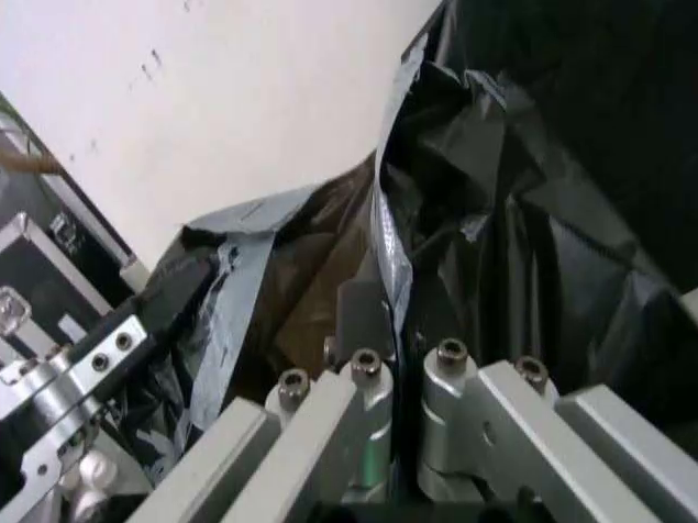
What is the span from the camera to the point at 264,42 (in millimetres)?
416

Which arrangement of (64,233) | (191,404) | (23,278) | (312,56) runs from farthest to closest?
(64,233) > (23,278) > (312,56) > (191,404)

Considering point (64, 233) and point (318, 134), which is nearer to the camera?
point (318, 134)

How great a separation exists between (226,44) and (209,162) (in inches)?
6.09

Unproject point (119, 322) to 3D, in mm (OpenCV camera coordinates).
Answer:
(-98, 20, 151)

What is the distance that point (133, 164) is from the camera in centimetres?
59.8

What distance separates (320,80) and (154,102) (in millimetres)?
265

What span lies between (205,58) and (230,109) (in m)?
0.054

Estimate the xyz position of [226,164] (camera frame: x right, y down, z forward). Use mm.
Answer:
(-183, -110, 537)

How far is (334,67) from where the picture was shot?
413 mm

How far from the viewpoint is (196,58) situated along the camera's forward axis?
0.458 metres

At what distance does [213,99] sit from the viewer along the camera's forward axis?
18.97 inches

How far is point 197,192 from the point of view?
23.18 inches

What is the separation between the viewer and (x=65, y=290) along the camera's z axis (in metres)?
0.994

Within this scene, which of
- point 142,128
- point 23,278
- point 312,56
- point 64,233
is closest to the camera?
point 312,56

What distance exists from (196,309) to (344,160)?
341mm

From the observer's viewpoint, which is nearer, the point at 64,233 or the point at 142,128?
the point at 142,128

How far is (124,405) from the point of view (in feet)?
0.489

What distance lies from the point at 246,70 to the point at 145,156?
0.251m

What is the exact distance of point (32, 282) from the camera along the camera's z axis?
0.941m

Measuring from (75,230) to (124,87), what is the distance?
3.428 feet

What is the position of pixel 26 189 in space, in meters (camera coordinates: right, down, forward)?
(-1.118, -0.187, 1.220)

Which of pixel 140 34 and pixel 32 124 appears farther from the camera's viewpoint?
pixel 32 124
